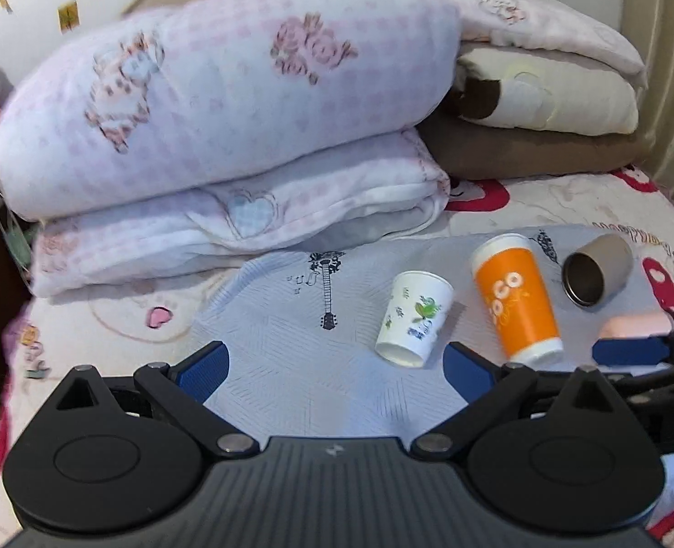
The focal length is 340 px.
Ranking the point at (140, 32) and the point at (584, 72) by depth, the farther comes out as the point at (584, 72).
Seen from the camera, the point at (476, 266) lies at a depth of 0.352 m.
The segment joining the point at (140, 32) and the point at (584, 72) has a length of 0.721 m.
